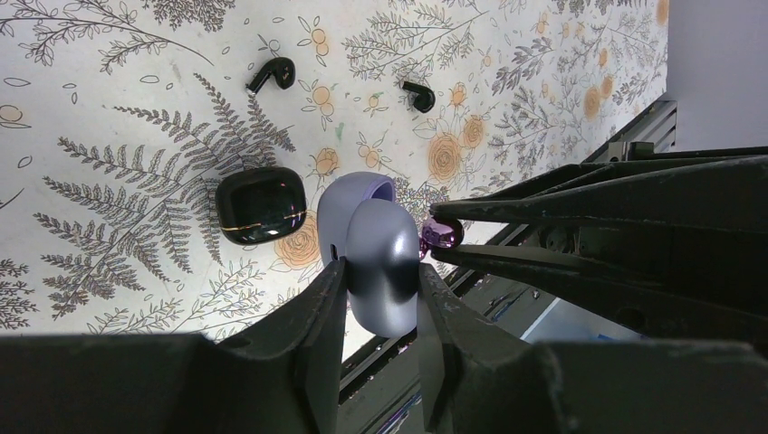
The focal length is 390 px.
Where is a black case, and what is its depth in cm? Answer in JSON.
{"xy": [261, 205], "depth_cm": 22.8}
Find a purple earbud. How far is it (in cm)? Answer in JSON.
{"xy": [442, 233], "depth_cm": 16.7}
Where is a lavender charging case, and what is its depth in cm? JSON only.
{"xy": [380, 253], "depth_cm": 13.3}
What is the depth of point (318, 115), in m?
0.261
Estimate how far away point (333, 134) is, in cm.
27.1
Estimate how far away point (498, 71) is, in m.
0.363
